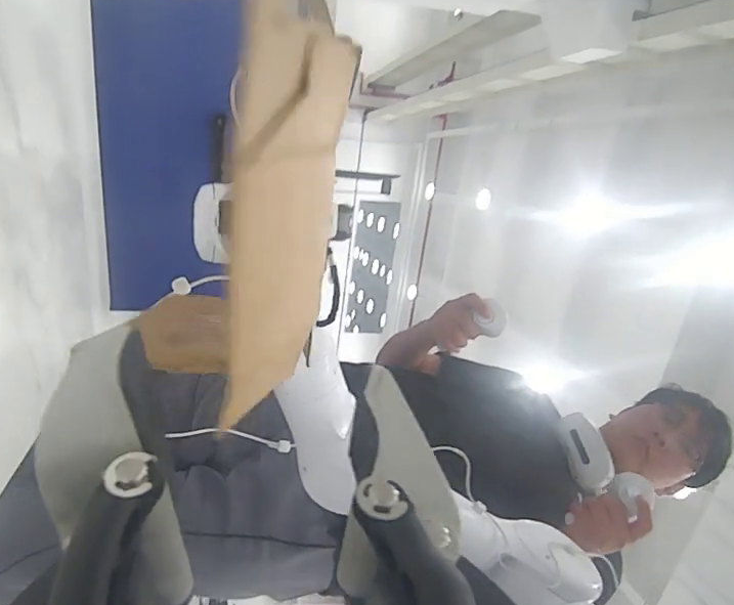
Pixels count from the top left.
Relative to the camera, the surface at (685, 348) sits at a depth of 503 cm.
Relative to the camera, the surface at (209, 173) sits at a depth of 65 cm.
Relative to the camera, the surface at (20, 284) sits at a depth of 33 cm.
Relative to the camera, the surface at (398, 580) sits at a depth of 7 cm.
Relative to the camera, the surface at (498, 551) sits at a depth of 58 cm.
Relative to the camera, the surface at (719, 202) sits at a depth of 487 cm.
